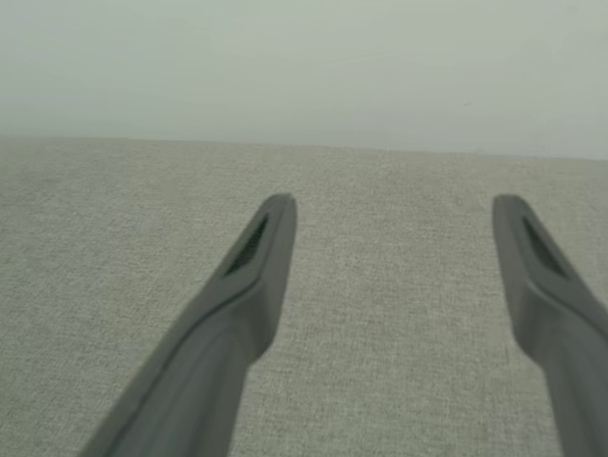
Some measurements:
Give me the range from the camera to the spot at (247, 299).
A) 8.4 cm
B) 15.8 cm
A
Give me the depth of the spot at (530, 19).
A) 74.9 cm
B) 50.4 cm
B
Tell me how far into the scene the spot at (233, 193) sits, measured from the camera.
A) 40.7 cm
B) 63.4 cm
A
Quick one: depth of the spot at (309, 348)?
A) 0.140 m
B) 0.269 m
B
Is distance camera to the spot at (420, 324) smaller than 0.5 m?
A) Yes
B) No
A
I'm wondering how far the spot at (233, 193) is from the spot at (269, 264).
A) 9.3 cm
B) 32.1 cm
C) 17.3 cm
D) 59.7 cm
B
